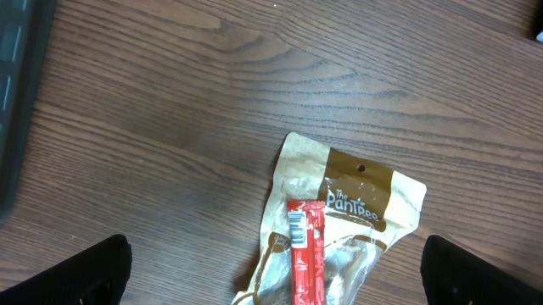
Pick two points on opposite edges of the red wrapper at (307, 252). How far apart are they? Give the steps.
Actual size ≈ 2.8 cm
Endpoints: (292, 252), (323, 252)
Apparent size = 323 − 292 = 31 px
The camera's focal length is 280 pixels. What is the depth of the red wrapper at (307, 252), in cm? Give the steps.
Depth = focal length × actual size / apparent size = 280 × 2.8 / 31 = 25.3 cm
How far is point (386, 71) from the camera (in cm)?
26.0
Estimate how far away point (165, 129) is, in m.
0.26
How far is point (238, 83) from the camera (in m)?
0.25
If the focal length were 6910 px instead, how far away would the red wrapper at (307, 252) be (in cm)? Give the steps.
Depth = focal length × actual size / apparent size = 6910 × 2.8 / 31 = 624.1 cm
